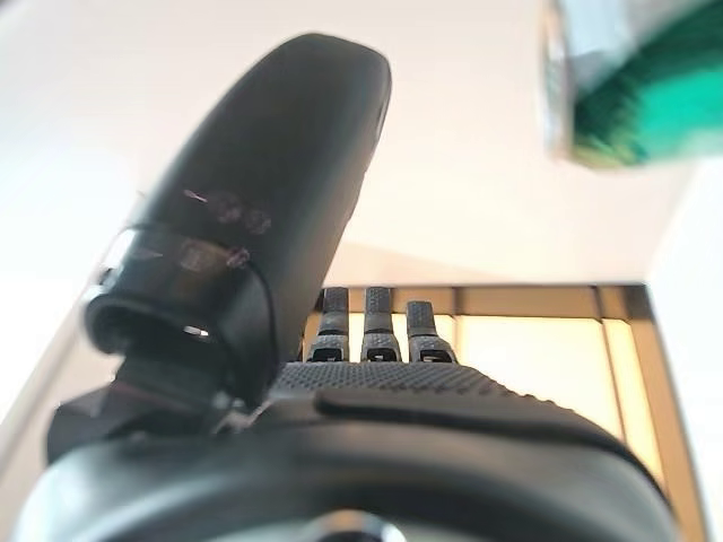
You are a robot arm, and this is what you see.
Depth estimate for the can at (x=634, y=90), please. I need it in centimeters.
9
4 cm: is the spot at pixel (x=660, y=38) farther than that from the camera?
yes
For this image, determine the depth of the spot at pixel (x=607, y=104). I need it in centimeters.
10
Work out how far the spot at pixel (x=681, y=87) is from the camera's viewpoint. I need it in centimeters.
9
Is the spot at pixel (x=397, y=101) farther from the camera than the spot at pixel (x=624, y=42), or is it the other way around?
spot at pixel (x=397, y=101)
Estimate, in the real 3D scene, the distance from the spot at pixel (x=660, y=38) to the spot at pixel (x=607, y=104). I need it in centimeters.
2
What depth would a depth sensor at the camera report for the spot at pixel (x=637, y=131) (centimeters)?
10
